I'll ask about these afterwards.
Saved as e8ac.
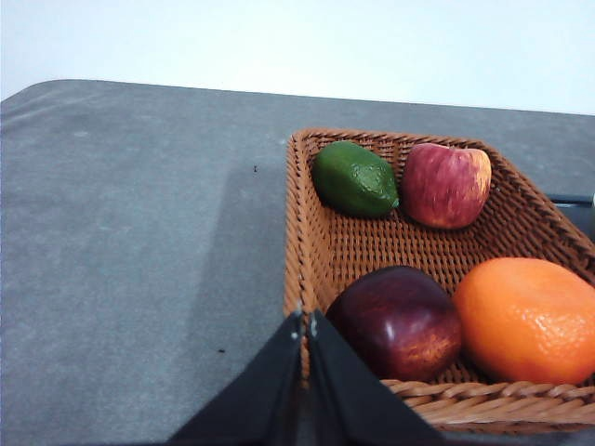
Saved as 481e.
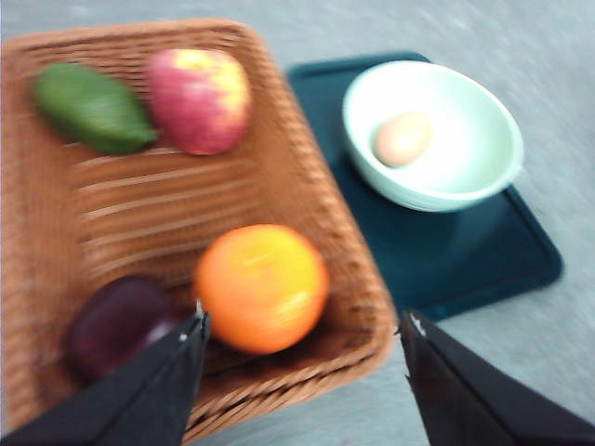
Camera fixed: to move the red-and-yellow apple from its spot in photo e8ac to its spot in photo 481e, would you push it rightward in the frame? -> no
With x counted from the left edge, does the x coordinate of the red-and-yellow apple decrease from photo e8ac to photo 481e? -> yes
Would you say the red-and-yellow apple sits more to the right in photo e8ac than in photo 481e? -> yes
